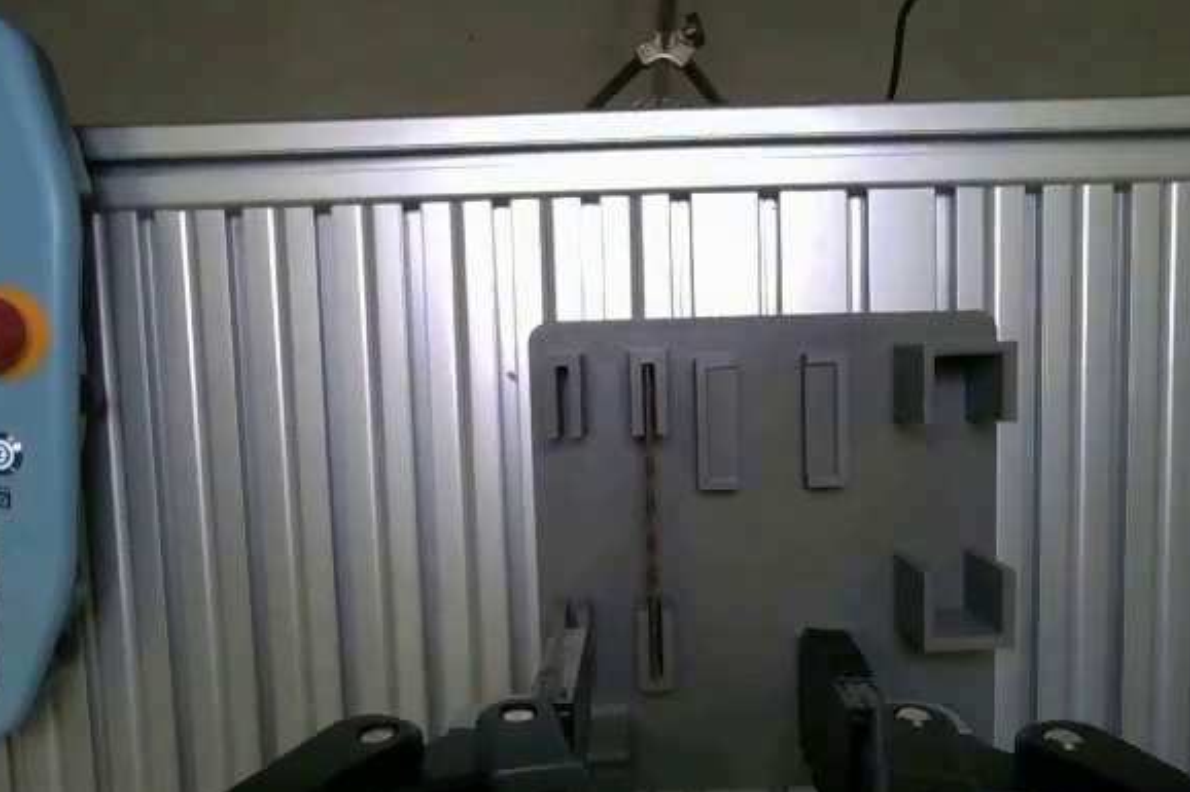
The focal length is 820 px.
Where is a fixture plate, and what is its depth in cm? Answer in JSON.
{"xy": [775, 550], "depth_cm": 36.5}
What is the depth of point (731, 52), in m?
1.119
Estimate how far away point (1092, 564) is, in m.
0.372
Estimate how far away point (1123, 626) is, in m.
0.374
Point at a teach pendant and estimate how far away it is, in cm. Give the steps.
Location: (13, 404)
Endpoints: (30, 42), (30, 712)
Apparent size = 712 − 42 = 670 px
True size ≈ 27.5 cm
Distance from the camera = focal length × true size / apparent size = 820 × 27.5 / 670 = 33.7 cm
